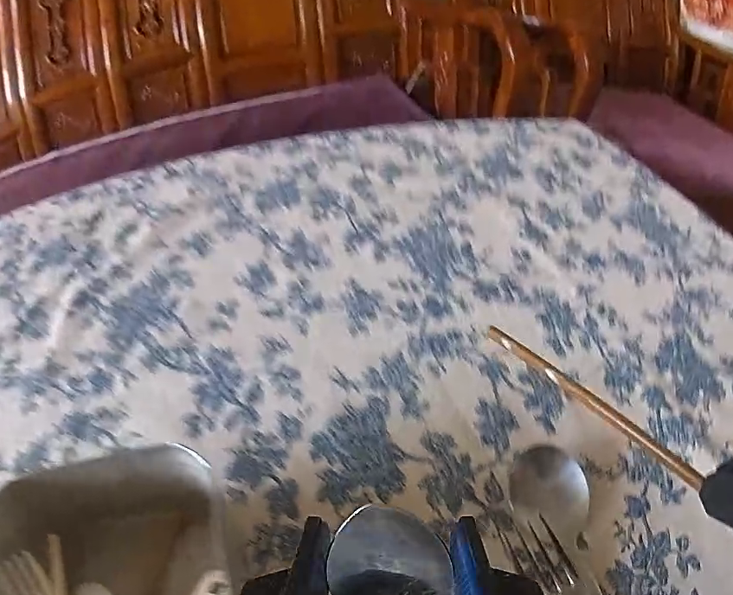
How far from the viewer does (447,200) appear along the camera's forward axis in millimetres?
486

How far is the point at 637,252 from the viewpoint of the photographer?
42.3cm

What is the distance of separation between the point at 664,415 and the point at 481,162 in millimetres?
355

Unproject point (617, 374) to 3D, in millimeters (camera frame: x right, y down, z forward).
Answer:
(159, 44, 309)

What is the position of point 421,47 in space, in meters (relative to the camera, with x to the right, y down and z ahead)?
(0.109, -0.552, 1.067)

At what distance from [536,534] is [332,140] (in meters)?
0.503

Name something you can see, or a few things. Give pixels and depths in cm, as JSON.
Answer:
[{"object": "fork", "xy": [545, 560], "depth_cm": 21.5}, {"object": "metal spoon", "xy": [394, 580], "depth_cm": 11.3}, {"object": "pale bin", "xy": [109, 505], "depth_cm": 22.1}]

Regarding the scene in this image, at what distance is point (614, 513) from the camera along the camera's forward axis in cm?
23.3

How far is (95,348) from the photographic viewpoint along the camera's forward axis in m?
0.344

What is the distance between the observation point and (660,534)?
22.0 cm

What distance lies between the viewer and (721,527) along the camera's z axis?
218mm

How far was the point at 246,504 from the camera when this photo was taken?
0.809ft

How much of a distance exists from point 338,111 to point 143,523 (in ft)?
3.042

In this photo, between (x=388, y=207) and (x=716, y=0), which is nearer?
(x=388, y=207)

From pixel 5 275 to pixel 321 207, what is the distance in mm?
318

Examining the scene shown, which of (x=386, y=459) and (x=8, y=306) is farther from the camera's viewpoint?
(x=8, y=306)

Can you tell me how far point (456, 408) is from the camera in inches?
11.48

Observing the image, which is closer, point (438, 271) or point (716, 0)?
point (438, 271)
